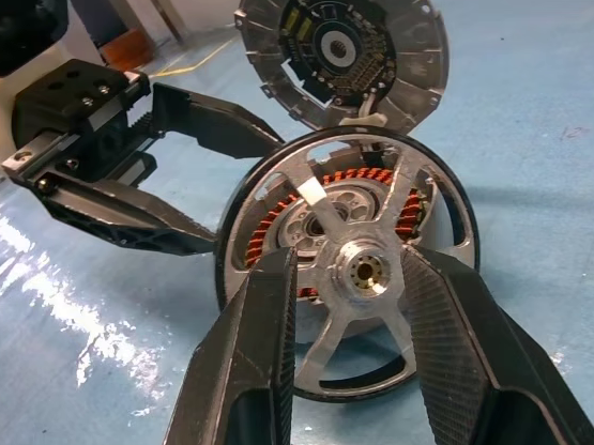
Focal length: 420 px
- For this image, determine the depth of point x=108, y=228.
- 16.3 cm
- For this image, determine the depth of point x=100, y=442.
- 18.9 cm
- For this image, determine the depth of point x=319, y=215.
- 11.6 cm
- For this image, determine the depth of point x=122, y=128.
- 20.3 cm
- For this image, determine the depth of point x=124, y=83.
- 19.2 cm
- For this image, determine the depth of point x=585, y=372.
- 12.4 cm
